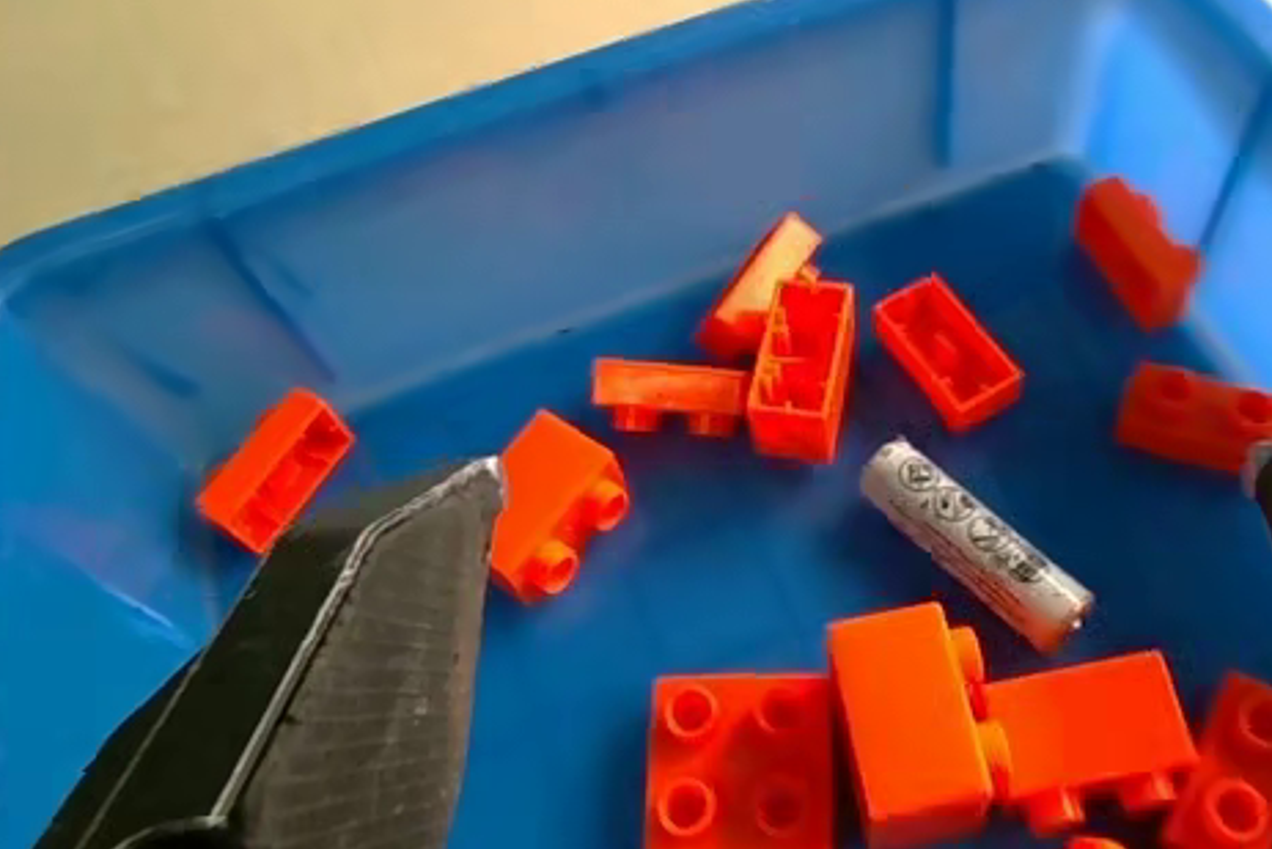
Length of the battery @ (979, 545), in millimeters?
Approx. 46 millimeters
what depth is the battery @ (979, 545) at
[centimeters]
Approx. 19 centimeters
